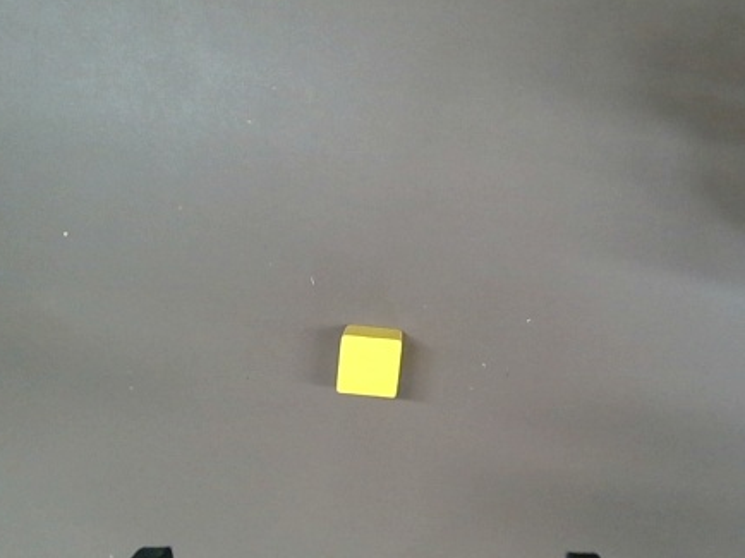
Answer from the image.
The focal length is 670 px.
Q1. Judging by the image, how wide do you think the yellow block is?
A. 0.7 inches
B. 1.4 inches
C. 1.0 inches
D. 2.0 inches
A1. D

